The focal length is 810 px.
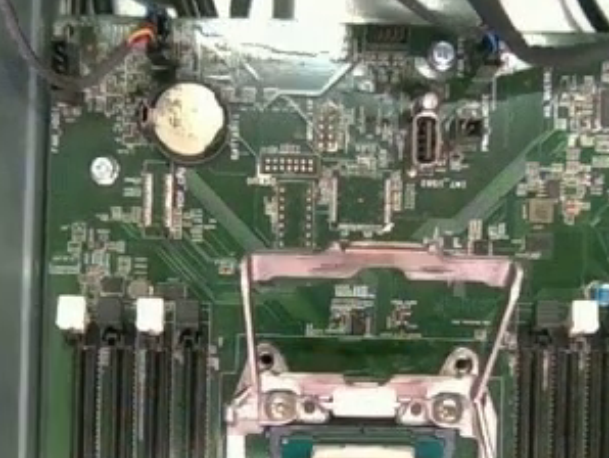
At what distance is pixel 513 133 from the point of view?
234mm

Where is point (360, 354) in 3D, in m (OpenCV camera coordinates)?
(0.016, 0.036, 0.228)

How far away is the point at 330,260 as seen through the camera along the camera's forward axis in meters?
0.230

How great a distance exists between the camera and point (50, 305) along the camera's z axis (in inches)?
9.07

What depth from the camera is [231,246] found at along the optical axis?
23.2cm

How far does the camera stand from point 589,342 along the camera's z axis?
22.2 centimetres

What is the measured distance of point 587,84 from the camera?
0.770ft

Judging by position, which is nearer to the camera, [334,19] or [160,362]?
[160,362]

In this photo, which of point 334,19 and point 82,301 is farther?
point 334,19

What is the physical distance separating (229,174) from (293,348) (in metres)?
0.053

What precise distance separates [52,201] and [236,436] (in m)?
0.084

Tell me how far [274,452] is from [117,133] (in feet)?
0.329

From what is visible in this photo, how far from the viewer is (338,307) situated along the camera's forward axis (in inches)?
9.04

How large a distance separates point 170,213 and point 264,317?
4.0cm

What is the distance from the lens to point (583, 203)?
0.231m

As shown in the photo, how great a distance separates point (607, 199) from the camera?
9.11 inches

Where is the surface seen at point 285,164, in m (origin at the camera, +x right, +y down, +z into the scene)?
(-0.005, -0.018, 0.234)

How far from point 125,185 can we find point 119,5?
0.060m

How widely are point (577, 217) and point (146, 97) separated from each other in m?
0.128

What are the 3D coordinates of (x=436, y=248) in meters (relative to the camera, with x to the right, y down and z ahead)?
(0.038, 0.006, 0.230)
